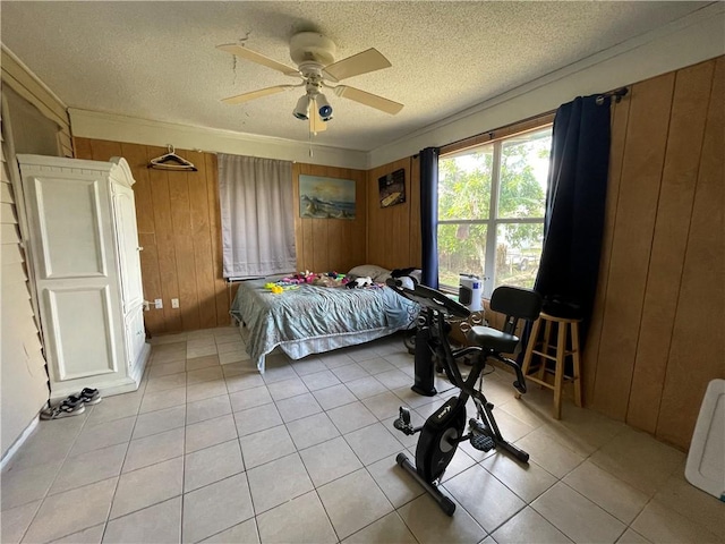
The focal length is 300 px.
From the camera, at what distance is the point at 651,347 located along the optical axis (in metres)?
1.82

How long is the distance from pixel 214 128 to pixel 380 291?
2721mm

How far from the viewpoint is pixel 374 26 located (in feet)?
5.57

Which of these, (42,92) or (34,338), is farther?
(42,92)

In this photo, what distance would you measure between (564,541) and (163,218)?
4237 millimetres

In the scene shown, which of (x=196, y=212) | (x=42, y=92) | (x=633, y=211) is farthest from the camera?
(x=196, y=212)

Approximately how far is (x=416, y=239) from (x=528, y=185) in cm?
142

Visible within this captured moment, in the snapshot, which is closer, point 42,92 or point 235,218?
point 42,92

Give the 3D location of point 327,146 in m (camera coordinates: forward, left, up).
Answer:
(4.26, 0.50, 1.80)

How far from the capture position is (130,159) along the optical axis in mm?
3262

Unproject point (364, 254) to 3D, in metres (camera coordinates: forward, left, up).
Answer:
(4.81, -0.03, 0.28)

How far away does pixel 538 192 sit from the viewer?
2477 millimetres

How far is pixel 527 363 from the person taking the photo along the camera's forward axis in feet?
7.43

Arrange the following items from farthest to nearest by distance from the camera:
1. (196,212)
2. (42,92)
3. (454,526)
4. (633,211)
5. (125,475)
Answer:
(196,212)
(42,92)
(633,211)
(125,475)
(454,526)

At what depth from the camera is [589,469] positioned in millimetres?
1594

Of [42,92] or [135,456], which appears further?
[42,92]

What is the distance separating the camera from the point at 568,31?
1.74 meters

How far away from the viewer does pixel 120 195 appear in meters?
2.38

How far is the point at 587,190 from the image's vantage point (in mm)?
2002

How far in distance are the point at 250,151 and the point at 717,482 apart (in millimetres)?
4710

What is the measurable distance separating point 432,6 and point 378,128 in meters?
1.99

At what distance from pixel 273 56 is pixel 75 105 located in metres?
2.31

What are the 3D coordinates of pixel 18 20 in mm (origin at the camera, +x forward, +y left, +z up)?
(1639, 1898, 1385)
